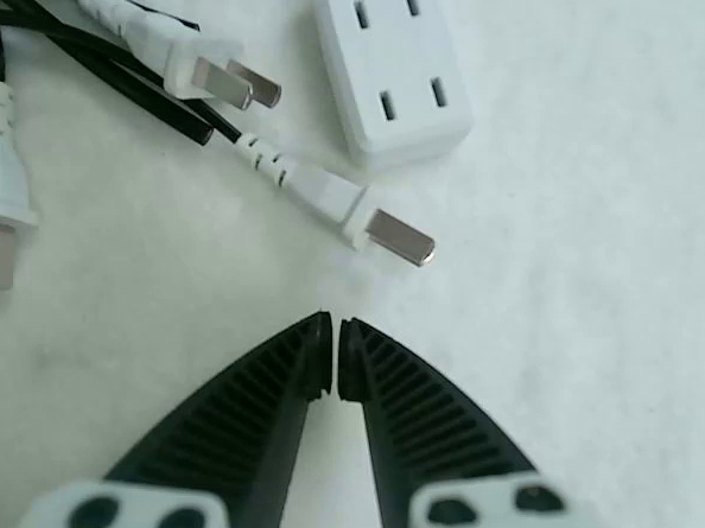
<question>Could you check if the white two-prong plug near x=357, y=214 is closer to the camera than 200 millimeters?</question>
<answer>yes</answer>
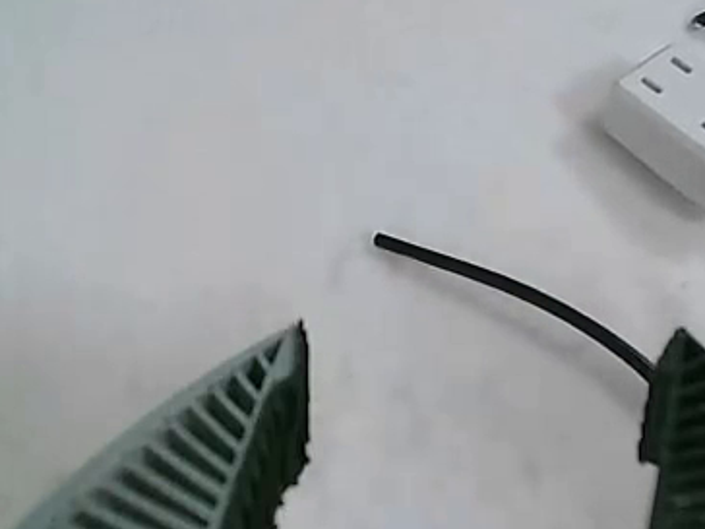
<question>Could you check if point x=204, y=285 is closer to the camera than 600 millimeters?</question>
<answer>yes</answer>
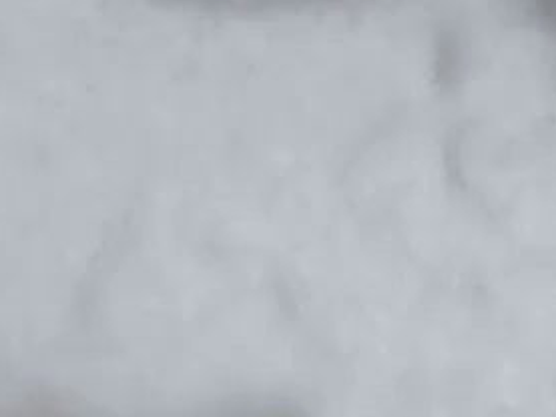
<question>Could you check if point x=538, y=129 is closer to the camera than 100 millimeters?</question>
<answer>no</answer>
